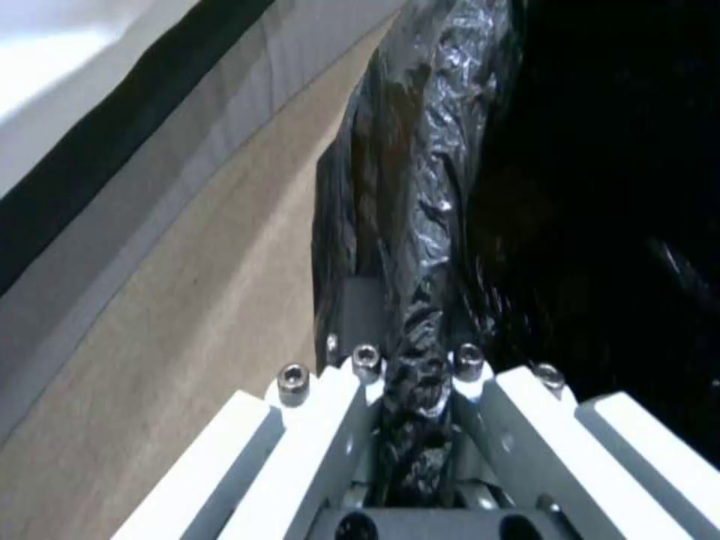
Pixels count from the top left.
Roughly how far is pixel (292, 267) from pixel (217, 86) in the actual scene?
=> 238 mm.
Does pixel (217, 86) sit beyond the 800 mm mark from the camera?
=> No.
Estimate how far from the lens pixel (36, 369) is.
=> 438 mm.
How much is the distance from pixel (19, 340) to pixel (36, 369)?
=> 38 mm.
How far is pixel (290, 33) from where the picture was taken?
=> 629 mm.
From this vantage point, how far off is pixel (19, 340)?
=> 414 mm.
